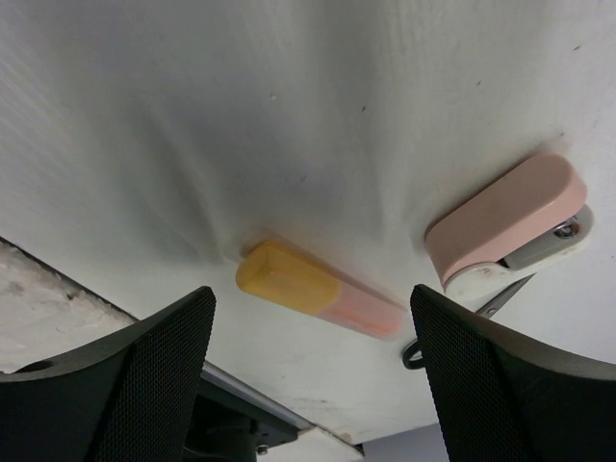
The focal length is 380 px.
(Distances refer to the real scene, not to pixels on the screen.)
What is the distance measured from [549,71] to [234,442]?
0.920 feet

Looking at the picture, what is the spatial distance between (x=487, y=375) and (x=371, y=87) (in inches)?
3.25

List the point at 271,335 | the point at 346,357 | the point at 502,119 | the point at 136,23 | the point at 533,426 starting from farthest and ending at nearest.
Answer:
the point at 346,357, the point at 271,335, the point at 502,119, the point at 136,23, the point at 533,426

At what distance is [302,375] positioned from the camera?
0.28m

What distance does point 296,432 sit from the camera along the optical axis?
0.37 m

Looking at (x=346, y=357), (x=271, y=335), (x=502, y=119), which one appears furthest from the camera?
(x=346, y=357)

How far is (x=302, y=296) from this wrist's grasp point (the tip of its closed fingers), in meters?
0.01

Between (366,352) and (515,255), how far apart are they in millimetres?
139

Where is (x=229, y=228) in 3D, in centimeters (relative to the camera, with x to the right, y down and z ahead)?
(-3.3, -0.3, 14.7)

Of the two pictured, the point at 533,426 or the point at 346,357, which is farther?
the point at 346,357

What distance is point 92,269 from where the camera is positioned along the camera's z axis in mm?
151

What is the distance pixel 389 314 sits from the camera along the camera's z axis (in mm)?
210

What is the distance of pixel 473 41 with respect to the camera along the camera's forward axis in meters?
0.10

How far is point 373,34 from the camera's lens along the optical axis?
99 mm

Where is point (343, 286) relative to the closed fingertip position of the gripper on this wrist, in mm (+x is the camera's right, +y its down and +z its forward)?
(14, 5, 27)

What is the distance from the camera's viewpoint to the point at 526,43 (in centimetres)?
10.8

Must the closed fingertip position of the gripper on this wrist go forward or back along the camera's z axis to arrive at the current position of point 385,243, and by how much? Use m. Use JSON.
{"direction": "forward", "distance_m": 0.021}

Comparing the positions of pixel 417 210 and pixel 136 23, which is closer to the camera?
pixel 136 23

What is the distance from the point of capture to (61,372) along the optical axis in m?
0.06

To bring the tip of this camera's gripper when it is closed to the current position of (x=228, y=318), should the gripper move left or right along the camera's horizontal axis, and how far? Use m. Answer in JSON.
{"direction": "left", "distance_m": 0.044}

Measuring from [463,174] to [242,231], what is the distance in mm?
89

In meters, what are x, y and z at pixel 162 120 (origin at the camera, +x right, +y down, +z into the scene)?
(-0.044, -0.033, 0.108)

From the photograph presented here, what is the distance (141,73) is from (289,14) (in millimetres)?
41

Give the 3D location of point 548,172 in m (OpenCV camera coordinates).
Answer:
(0.082, -0.023, 0.133)

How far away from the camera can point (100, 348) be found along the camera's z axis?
8.2cm

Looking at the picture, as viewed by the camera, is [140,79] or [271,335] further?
[271,335]

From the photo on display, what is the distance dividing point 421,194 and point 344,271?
5.4 centimetres
